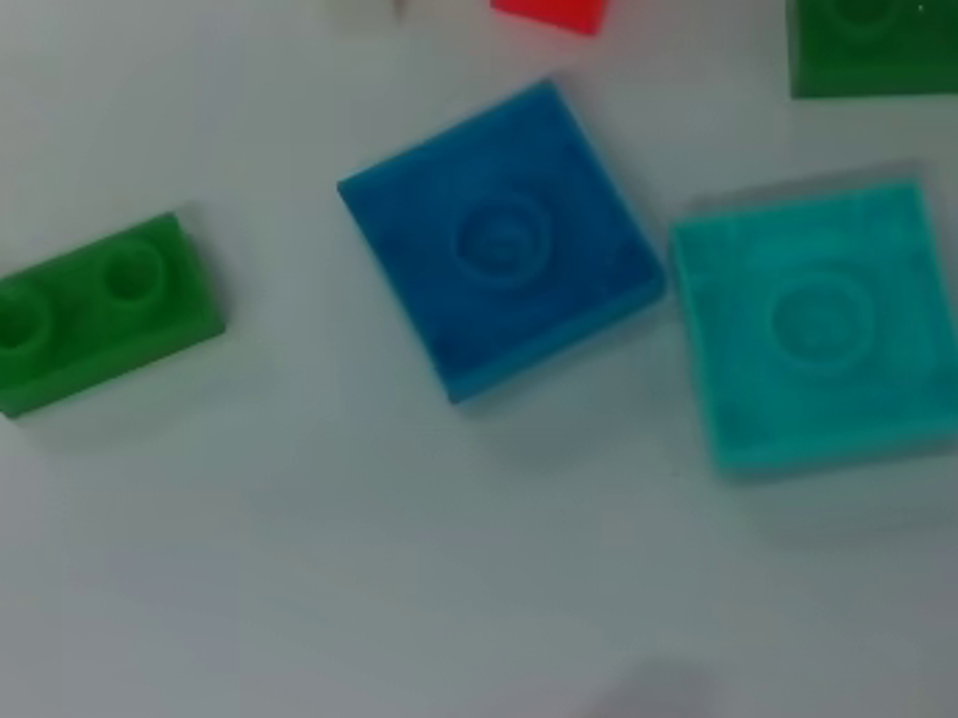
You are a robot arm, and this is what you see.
Filling the blank in 'the green block near [68, 324] is to the ___ of the blue block near [502, 232]', which word makes it false, left or right?
Answer:
Right.
Which way would a fan aimed from the green block near [68, 324] at the blue block near [502, 232] push the air, left or right as seen by the camera?
Answer:
Right.
